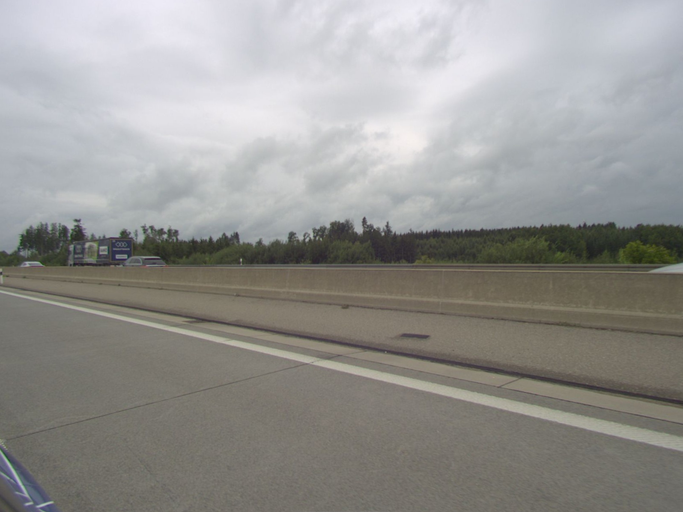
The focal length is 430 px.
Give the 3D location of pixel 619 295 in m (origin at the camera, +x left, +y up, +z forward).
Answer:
(-4.35, -0.60, 6.59)

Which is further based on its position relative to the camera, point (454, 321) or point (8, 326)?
point (8, 326)

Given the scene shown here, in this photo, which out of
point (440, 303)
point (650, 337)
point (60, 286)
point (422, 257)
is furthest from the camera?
point (422, 257)

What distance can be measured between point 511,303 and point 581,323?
47.0 inches

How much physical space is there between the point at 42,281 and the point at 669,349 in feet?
115

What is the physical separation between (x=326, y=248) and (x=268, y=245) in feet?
40.6

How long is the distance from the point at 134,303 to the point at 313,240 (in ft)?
191

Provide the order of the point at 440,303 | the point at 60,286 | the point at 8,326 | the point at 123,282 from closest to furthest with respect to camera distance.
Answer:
1. the point at 440,303
2. the point at 8,326
3. the point at 123,282
4. the point at 60,286

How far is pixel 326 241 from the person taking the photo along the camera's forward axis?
7203 centimetres

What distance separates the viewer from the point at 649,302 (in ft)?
20.7

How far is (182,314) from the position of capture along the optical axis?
39.0 ft

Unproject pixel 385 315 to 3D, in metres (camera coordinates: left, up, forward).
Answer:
(-0.95, -1.24, 9.09)

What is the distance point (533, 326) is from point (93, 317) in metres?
10.9

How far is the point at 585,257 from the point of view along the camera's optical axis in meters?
46.0

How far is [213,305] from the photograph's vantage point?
12.7 meters

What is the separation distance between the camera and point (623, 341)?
237 inches

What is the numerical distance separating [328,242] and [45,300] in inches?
2176

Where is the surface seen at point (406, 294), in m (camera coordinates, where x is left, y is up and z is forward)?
(-1.42, -0.82, 9.28)

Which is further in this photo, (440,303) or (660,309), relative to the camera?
(440,303)

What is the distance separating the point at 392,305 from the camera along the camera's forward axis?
9.46 m

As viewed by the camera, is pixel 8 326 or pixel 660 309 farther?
pixel 8 326

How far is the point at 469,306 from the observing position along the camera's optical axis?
27.0ft

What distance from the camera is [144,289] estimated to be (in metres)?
18.5
